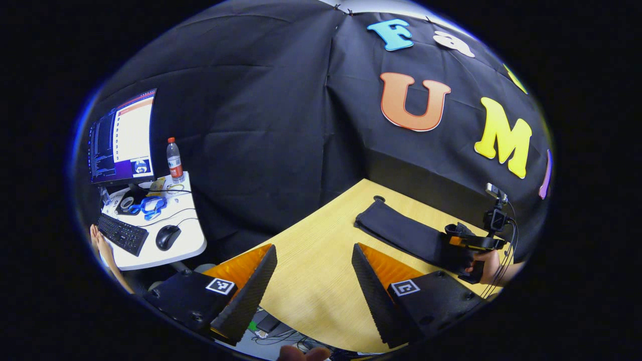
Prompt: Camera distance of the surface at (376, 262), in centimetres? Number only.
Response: 11

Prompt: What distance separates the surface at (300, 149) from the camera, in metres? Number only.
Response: 0.76

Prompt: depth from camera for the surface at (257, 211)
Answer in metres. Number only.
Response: 0.81

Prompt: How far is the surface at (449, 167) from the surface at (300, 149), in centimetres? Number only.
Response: 69

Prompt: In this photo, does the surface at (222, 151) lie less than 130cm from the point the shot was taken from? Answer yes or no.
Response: yes

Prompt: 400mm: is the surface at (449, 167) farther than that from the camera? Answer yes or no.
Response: yes

